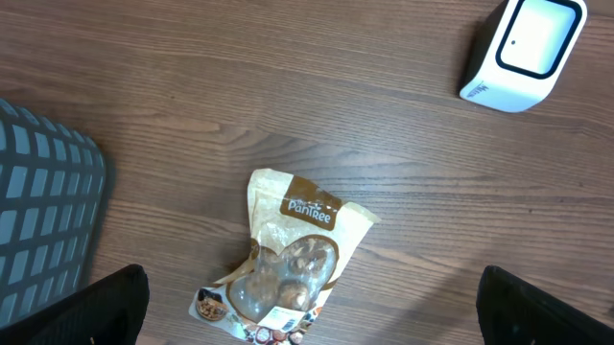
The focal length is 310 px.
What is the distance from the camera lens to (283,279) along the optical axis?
349mm

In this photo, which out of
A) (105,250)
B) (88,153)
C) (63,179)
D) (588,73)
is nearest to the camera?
(63,179)

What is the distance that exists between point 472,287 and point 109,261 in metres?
0.438

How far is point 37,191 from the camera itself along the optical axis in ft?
0.862

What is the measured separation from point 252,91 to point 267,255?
214mm

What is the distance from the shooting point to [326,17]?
1.397 feet

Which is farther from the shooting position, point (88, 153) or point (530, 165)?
point (530, 165)

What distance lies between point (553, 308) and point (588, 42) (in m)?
0.545

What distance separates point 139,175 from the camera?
40.4 centimetres

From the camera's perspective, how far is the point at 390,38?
0.426 m

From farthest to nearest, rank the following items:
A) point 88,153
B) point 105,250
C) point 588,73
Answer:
1. point 588,73
2. point 105,250
3. point 88,153

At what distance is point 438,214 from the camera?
1.350 feet

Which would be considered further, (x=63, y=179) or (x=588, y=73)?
(x=588, y=73)

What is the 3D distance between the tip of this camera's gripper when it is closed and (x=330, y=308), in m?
0.335

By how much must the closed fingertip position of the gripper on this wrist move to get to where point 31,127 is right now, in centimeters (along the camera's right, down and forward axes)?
(-23.2, -7.2, 16.3)

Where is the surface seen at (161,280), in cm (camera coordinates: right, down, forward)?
(-18.8, 13.6, 39.6)

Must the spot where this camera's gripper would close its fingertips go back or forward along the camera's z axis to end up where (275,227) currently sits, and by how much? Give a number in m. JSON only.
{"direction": "forward", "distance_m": 0.255}

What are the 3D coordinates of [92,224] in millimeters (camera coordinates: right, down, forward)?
(-262, 62, 374)

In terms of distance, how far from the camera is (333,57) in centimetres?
42.2

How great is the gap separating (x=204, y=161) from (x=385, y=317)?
0.310 m

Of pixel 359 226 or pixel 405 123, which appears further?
pixel 405 123

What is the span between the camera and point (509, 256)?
411mm

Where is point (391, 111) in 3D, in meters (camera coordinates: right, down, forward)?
(0.112, -0.084, 0.419)

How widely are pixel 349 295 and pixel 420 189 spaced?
0.549 feet

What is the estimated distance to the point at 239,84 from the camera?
1.364 feet

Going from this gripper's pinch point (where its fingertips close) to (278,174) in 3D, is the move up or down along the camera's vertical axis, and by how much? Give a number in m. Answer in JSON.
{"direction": "up", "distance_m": 0.033}

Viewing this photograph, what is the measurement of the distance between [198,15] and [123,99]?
151mm
